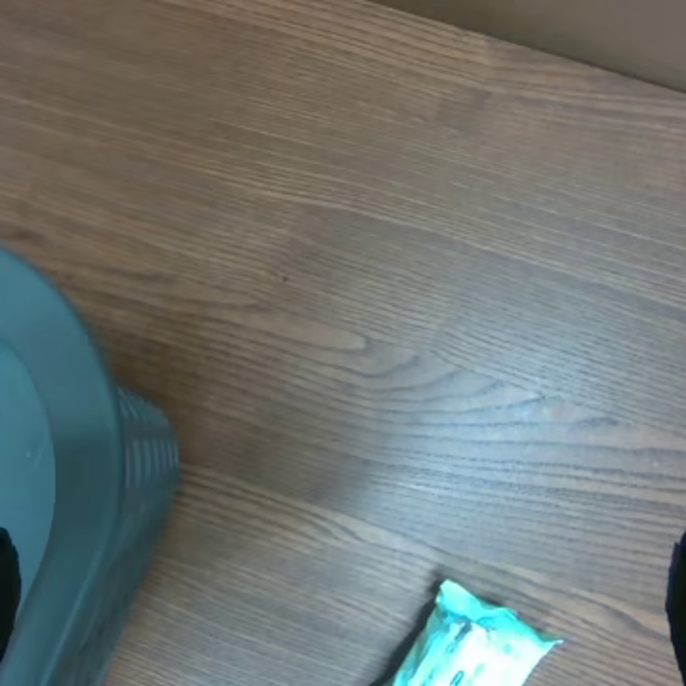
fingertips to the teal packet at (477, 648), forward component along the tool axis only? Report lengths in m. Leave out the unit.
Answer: 0.192
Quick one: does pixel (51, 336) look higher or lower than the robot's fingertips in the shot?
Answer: Higher.
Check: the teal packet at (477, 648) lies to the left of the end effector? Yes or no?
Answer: No.
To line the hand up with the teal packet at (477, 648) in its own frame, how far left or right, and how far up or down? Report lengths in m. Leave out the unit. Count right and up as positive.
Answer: (0.090, -0.269)
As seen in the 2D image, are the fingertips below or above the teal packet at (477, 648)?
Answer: Above.
